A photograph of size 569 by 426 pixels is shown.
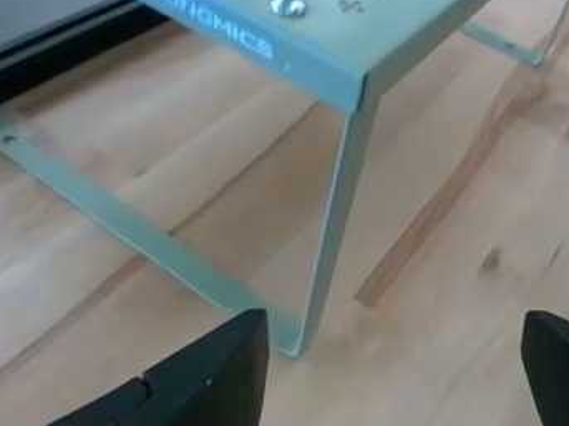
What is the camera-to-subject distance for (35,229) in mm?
274

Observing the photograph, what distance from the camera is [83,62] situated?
0.359 meters

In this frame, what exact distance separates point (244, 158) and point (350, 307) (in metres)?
0.111

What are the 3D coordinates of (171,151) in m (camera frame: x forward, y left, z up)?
(0.316, 0.062, 0.034)

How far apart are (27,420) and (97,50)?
23.5 centimetres

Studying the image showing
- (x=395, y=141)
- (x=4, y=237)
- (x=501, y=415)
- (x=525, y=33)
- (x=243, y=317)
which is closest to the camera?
(x=243, y=317)

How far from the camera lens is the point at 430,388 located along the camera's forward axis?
23.3 cm

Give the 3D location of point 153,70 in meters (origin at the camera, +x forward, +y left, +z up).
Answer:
(0.359, 0.082, 0.091)

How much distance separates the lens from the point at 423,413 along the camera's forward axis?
22.5cm

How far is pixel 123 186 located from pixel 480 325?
0.198 meters

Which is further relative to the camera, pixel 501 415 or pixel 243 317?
pixel 501 415

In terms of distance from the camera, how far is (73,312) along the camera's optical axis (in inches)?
9.74

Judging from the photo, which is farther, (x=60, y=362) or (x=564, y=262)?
(x=564, y=262)

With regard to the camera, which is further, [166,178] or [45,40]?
[45,40]

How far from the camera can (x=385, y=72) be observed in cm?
12.8

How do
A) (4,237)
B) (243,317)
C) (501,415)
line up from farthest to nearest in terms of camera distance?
(4,237), (501,415), (243,317)

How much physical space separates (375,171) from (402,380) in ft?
0.427

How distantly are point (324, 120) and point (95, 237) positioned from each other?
0.154m

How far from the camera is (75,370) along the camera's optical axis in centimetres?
23.1

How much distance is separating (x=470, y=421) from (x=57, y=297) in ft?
0.629

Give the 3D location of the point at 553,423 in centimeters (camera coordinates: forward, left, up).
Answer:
(8.7, -4.7, -3.7)

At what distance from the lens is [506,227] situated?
29.7 centimetres

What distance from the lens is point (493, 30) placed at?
1.423ft
